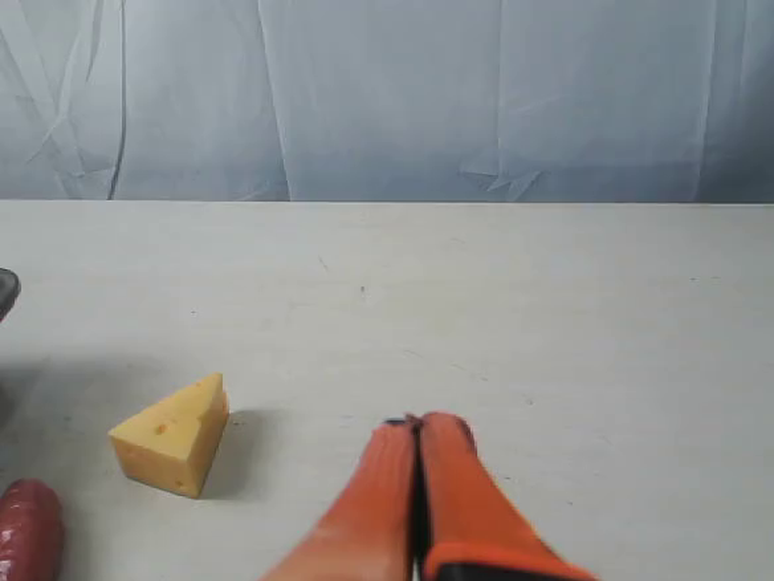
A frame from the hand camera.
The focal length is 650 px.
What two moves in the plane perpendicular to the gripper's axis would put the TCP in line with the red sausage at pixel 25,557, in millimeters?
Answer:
176 mm left, 143 mm down
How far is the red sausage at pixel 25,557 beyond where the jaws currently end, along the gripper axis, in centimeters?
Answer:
13.5 cm
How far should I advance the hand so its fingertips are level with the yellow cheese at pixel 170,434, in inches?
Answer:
8.0 in
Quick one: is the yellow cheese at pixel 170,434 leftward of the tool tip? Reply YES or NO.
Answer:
YES
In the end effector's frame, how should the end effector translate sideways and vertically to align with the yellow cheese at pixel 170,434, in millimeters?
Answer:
132 mm left, 123 mm down
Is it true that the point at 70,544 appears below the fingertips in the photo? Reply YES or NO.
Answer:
YES
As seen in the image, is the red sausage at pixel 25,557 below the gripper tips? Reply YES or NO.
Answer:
YES
